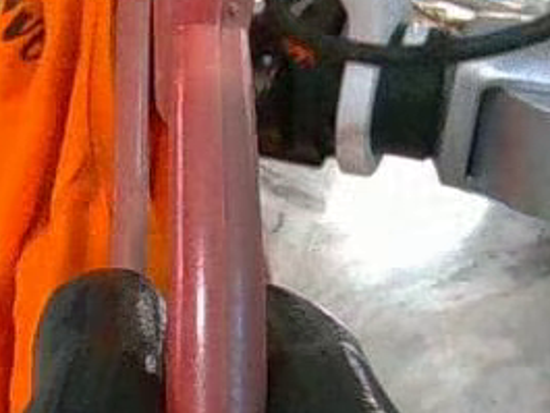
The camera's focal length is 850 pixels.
The range from the camera to the pink bar near [210, 185] is 7.8 cm.
The distance from the camera to pixel [142, 376] is 7.0 cm.
Between the pink bar near [210, 185] and pixel [272, 17], the distance is 21.3 cm.
